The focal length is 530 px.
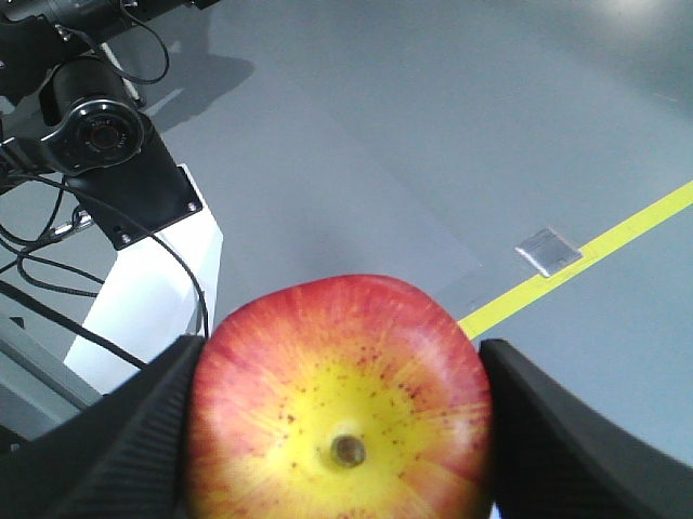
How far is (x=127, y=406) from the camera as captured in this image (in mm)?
86

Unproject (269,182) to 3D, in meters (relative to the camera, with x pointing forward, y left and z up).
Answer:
(1.677, 0.241, 0.183)

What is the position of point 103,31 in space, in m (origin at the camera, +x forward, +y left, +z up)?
(0.404, 0.181, 0.156)

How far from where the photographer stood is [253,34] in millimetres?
2350

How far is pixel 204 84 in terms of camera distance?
6.982 ft

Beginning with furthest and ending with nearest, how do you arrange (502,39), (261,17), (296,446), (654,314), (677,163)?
1. (261,17)
2. (502,39)
3. (677,163)
4. (654,314)
5. (296,446)

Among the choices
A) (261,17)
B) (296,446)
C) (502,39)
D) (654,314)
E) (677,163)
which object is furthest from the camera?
(261,17)

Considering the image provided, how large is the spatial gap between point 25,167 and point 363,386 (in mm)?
422

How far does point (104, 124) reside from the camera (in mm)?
407

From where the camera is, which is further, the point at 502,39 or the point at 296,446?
the point at 502,39

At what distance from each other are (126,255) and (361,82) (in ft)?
5.306

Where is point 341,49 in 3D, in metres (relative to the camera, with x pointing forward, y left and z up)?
(2.166, 0.019, 0.771)

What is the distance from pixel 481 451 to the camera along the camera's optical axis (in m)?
0.099

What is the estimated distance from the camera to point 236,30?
2385 mm

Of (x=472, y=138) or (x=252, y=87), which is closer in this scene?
(x=472, y=138)

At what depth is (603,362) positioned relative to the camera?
3.704ft

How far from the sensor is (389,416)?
101 mm

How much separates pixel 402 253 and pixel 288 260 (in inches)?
12.03

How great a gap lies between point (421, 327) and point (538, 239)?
1.347m

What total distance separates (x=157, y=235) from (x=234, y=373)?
1.400 ft

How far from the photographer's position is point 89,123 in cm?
40.2

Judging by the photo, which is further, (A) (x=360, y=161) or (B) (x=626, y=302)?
(A) (x=360, y=161)

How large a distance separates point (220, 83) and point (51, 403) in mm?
1940
